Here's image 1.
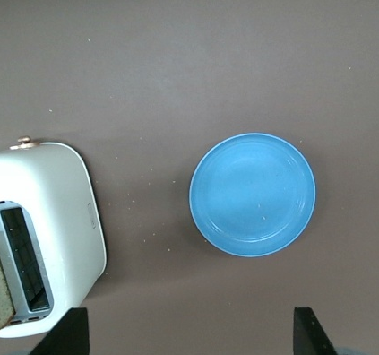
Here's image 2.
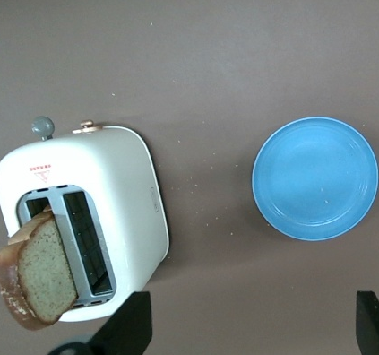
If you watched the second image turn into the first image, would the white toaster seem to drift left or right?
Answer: Left.
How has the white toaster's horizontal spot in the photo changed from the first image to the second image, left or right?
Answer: Right.
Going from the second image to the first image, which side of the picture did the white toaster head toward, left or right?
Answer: Left.
